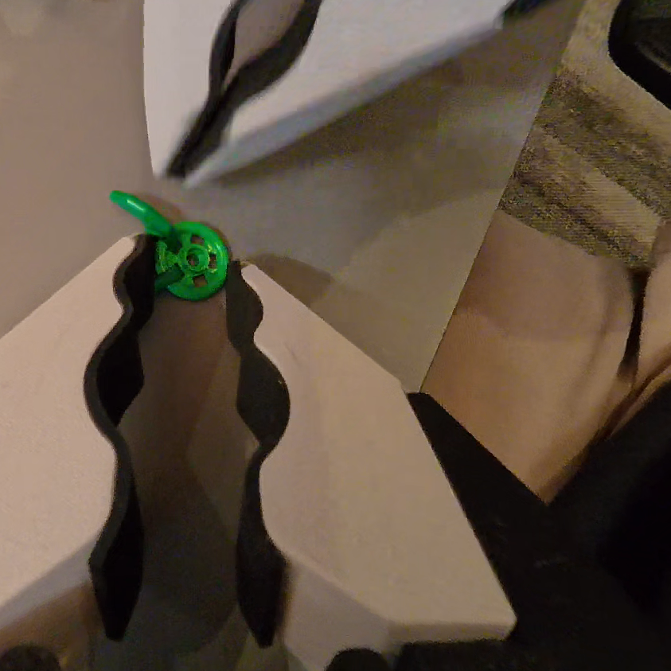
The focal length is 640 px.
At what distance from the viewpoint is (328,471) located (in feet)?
0.272

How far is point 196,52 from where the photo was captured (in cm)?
10.1

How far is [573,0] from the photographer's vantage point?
0.774 ft

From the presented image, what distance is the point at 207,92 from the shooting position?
0.106 meters
